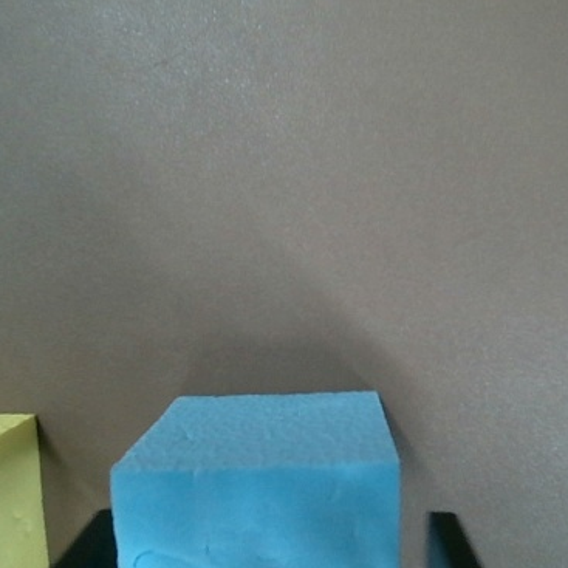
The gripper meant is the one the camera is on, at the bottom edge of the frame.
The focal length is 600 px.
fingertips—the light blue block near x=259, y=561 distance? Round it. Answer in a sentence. The light blue block near x=259, y=561 is located 4cm from the end effector's fingertips.
